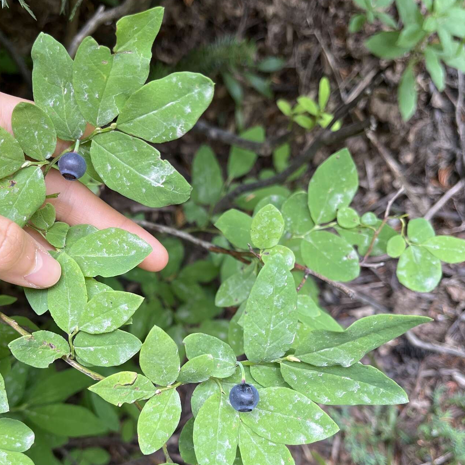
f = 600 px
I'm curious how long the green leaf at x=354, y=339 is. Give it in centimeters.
4.7 cm
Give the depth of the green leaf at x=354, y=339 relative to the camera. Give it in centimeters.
20.6 cm
